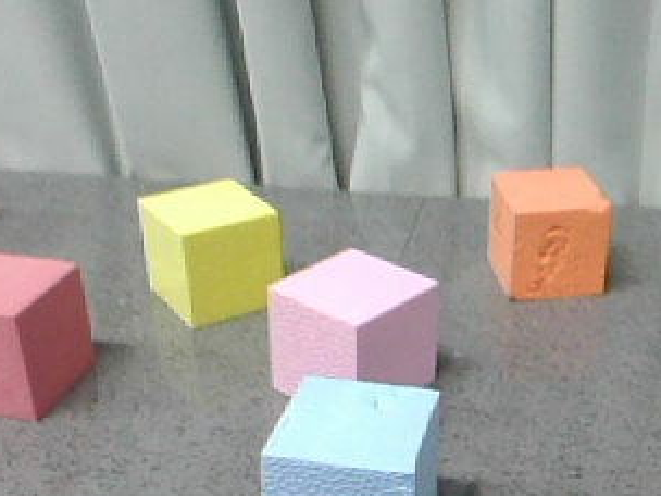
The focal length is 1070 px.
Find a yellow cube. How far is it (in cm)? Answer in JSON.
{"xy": [211, 236], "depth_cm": 59.1}
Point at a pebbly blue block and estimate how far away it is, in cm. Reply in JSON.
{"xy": [351, 447], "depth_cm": 41.2}
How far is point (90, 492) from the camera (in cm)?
48.0
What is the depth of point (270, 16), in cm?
73.6
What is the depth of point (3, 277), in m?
0.534
